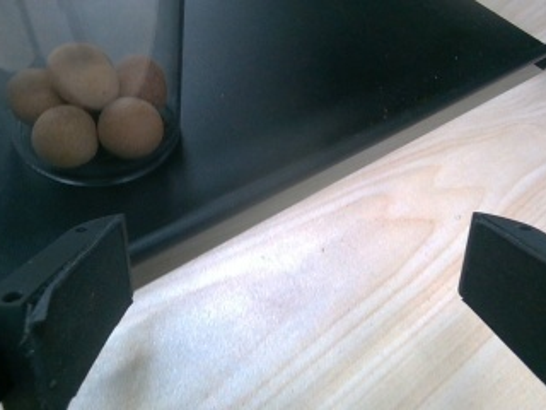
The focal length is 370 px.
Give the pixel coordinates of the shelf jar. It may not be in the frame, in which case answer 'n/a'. (x=89, y=94)
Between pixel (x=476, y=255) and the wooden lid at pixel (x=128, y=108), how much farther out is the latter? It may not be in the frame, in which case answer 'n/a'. n/a
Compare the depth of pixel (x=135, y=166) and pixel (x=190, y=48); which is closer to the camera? Pixel (x=135, y=166)
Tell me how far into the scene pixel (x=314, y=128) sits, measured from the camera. Roughly 18.0 centimeters
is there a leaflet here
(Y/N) N
